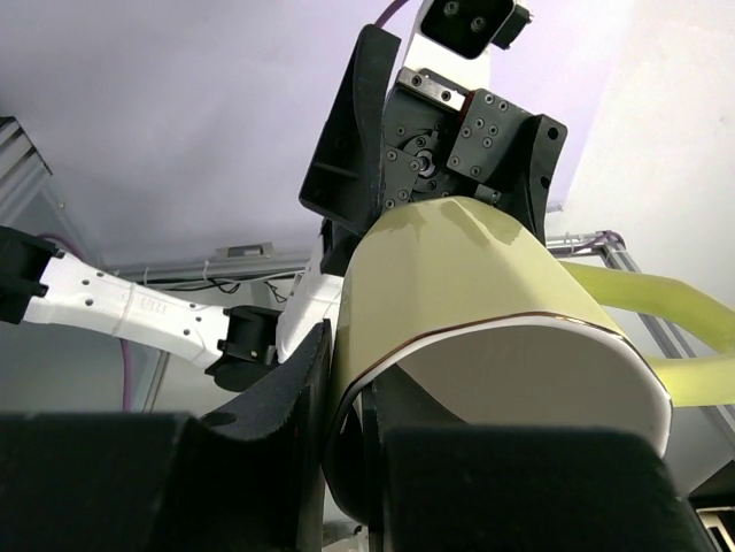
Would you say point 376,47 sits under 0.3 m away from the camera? Yes.
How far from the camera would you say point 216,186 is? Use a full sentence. The image puts point 216,186 at a depth of 0.725 m.
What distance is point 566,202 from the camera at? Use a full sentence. The camera is separated from point 566,202 by 0.876 m.
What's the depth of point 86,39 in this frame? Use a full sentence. Along the camera's viewing axis, point 86,39 is 0.556 m out.
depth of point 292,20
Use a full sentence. Point 292,20 appears at a camera distance of 0.562 m.
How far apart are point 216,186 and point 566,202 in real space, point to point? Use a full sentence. The distance from point 216,186 to point 566,202 is 0.653 m.
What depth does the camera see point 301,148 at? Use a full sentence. From the lens, point 301,148 is about 0.692 m away.
